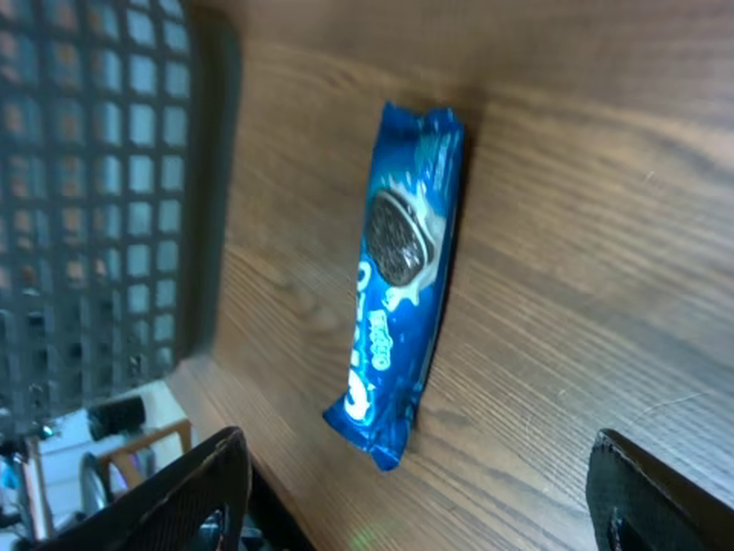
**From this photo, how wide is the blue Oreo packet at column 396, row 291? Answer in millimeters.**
48

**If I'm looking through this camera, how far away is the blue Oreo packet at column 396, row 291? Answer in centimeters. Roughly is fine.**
25

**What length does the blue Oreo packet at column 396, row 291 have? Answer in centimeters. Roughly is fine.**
19

